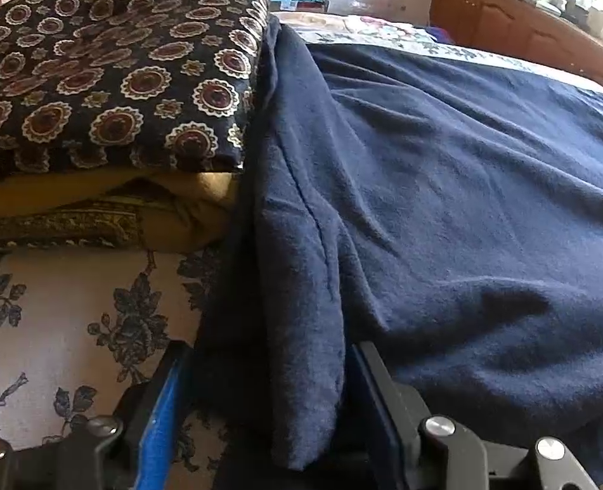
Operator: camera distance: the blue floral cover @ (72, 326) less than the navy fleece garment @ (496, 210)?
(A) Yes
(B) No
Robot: A
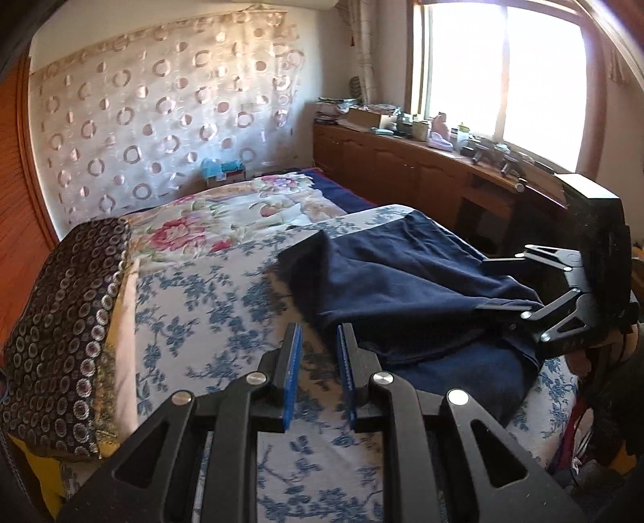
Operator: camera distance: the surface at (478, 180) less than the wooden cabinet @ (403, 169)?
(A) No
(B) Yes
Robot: B
